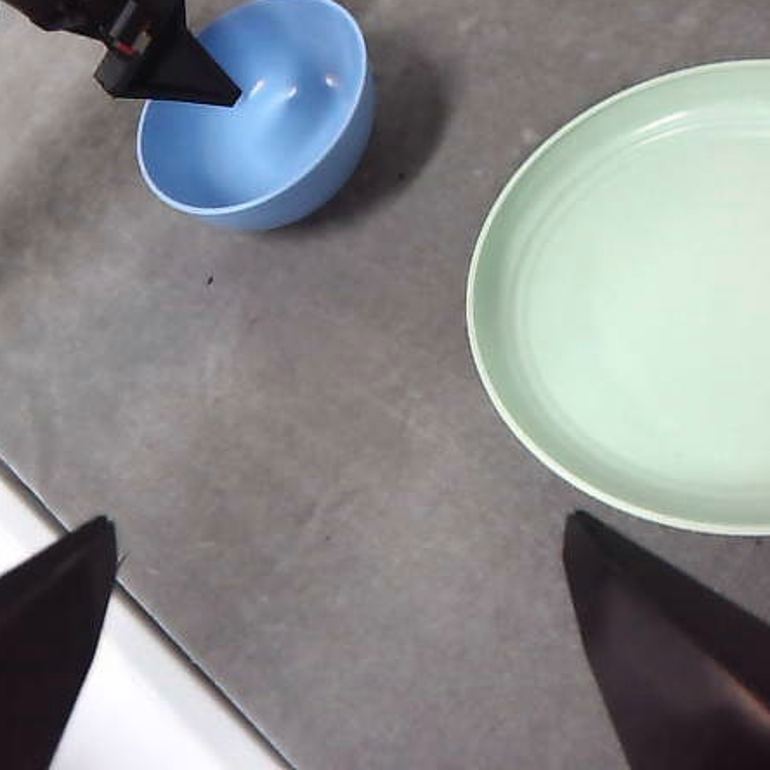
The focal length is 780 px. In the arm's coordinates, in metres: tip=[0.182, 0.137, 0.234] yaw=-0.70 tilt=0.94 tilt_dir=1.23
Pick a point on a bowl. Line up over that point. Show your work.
Bowl: at (267, 110)
Going straight down, the gripper lands at: (583, 674)
Offset right in the image: about -0.135 m
Offset up in the image: about 0.307 m
Image right, in the arm's axes = (cos(yaw), sin(yaw)) = (cos(-0.70), sin(-0.70)) = (0.765, -0.644)
Image up, in the arm's axes = (-sin(yaw), cos(yaw)) = (0.644, 0.765)
Move = offset right * image right + offset up * image up = -0.135 * (0.765, -0.644) + 0.307 * (0.644, 0.765) = (0.094, 0.322) m
Target = tip + move = (0.182, 0.137) + (0.094, 0.322) = (0.276, 0.459) m
Length of the move = sqrt(0.094^2 + 0.322^2) = 0.335 m
Lined up already (within 0.02 m)? 0.335 >= 0.02, so no
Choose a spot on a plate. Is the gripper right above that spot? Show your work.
Plate: at (689, 285)
Going straight down, the gripper lands at: (583, 674)
Offset right in the image: about 0.064 m
Offset up in the image: about 0.149 m
Image right, in the arm's axes = (cos(yaw), sin(yaw)) = (cos(-0.70), sin(-0.70)) = (0.765, -0.644)
Image up, in the arm's axes = (-sin(yaw), cos(yaw)) = (0.644, 0.765)
Move = offset right * image right + offset up * image up = 0.064 * (0.765, -0.644) + 0.149 * (0.644, 0.765) = (0.145, 0.073) m
Target = tip + move = (0.182, 0.137) + (0.145, 0.073) = (0.327, 0.210) m
Length of the move = sqrt(0.145^2 + 0.073^2) = 0.162 m
Lined up (within 0.02 m)? 0.162 >= 0.02, so no
